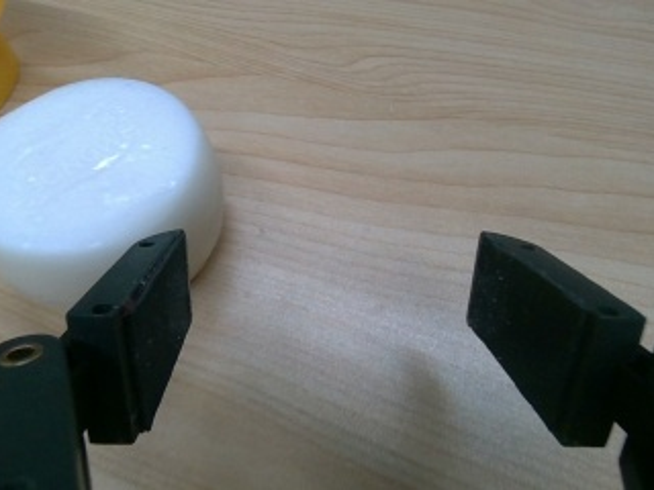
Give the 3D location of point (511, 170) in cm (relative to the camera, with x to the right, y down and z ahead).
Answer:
(6.4, -2.6, 16.0)

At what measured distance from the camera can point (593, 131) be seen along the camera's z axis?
172mm

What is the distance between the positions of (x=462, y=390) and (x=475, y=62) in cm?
13.8

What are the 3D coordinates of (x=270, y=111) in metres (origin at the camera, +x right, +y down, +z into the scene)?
(-0.022, -0.051, 0.169)

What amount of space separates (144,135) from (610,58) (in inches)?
7.62

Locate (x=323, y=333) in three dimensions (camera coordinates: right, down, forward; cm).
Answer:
(-0.1, 2.5, 12.4)

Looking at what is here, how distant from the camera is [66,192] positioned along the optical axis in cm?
10.2

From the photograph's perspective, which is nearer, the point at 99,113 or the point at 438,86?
the point at 99,113

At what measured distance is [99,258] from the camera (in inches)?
3.87

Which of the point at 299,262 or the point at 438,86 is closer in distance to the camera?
the point at 299,262

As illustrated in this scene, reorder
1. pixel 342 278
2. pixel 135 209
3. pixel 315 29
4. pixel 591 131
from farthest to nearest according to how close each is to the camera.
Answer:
pixel 315 29
pixel 591 131
pixel 342 278
pixel 135 209

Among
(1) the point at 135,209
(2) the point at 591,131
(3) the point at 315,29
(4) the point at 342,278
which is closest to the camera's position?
(1) the point at 135,209

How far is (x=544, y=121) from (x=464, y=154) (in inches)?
1.47

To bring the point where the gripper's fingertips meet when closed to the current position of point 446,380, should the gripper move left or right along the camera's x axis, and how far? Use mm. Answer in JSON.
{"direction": "right", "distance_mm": 31}

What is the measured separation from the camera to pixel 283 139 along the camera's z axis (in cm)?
16.2

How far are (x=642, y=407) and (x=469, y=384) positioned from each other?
5.5 centimetres

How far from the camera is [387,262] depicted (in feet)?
0.450

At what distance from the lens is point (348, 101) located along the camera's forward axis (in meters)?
0.174

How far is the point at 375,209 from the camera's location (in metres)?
0.147

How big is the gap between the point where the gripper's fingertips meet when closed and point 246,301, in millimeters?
29

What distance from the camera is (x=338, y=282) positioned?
132 mm

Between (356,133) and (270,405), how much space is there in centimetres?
10.1

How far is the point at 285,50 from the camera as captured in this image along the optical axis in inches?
7.47

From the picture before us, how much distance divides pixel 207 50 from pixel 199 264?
11.2 centimetres

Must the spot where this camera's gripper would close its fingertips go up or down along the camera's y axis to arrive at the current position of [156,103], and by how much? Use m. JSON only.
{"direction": "up", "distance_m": 0.047}

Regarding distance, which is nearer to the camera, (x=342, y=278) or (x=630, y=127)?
(x=342, y=278)

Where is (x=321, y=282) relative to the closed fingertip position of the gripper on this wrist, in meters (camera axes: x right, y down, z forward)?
(-0.002, 0.003, 0.019)
